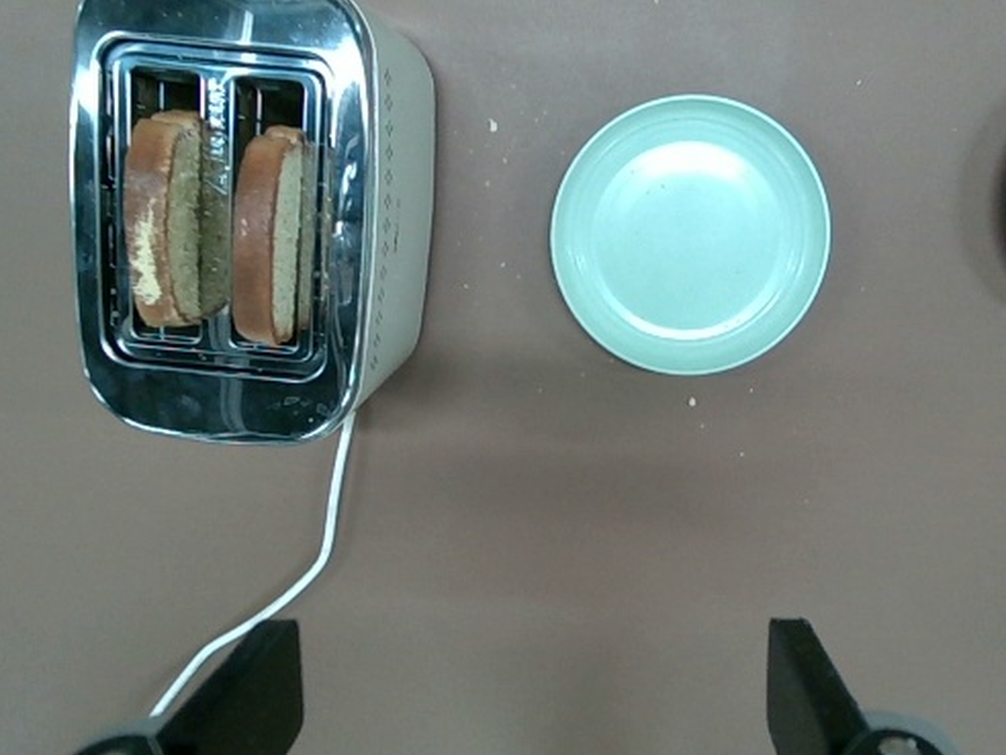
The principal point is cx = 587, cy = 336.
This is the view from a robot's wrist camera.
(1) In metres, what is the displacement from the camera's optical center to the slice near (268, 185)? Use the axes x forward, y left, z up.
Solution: [0.364, 0.147, 0.070]
